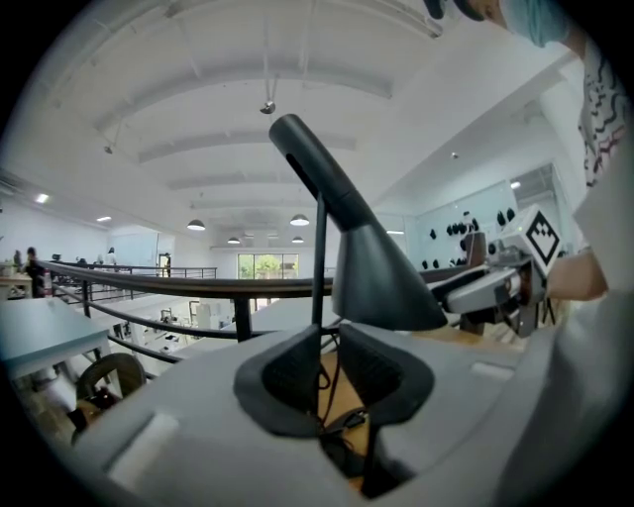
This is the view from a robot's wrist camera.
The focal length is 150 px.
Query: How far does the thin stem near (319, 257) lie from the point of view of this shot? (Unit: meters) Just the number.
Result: 0.16
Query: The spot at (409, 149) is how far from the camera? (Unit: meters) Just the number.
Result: 1.58
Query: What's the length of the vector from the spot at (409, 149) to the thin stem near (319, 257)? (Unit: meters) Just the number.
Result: 2.27
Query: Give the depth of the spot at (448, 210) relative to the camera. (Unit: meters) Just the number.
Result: 2.84
